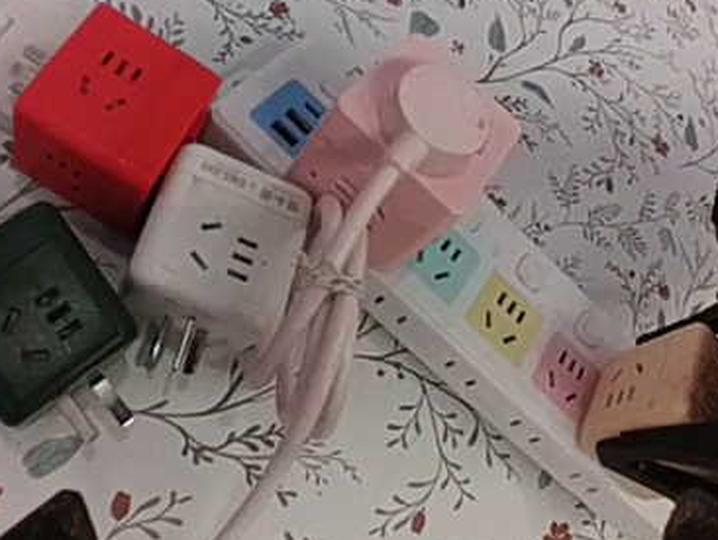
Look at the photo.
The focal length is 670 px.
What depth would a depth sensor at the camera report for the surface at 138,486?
About 0.248 metres.

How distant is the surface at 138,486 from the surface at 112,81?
About 0.155 metres.

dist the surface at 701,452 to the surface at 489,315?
It comes to 0.109 metres.

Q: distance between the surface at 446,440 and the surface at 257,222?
Estimated: 0.149 metres.

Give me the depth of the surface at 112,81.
Approximately 0.224 metres.

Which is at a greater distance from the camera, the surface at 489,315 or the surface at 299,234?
the surface at 489,315

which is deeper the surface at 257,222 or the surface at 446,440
The surface at 446,440, it's more distant.

